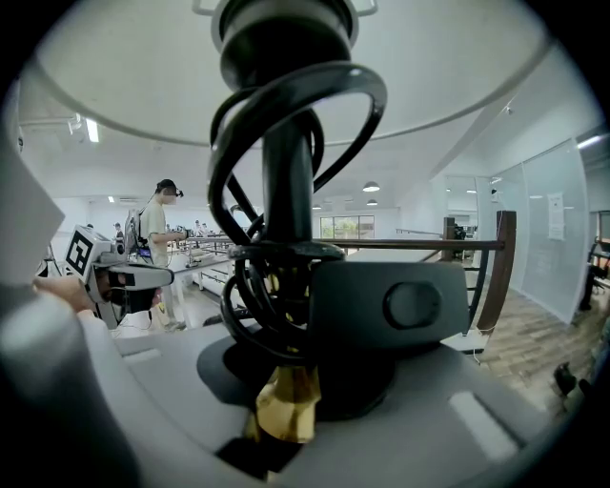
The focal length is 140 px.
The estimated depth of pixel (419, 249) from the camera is 965 mm.
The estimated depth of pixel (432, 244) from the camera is 900 mm.
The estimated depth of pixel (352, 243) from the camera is 1184 mm.
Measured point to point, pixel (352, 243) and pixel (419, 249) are 557 mm apart.
